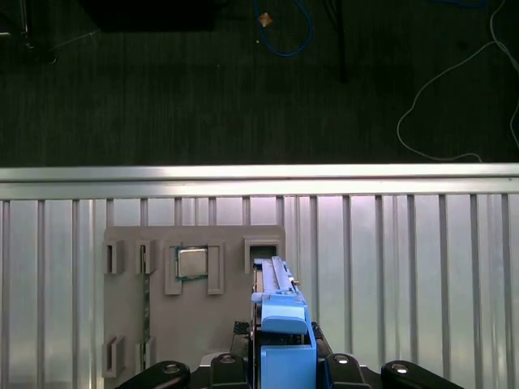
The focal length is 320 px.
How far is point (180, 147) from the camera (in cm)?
118.4
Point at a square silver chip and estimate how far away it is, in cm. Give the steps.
Location: (191, 259)
Opposite edges: (177, 263), (207, 263)
Span in the image = 207 - 177 = 30 px
True span ~ 3.3 cm
Distance = focal length * true span / span in the image = 320 * 3.3 / 30 = 35.2 cm
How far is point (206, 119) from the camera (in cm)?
118.9
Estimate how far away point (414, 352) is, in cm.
38.2
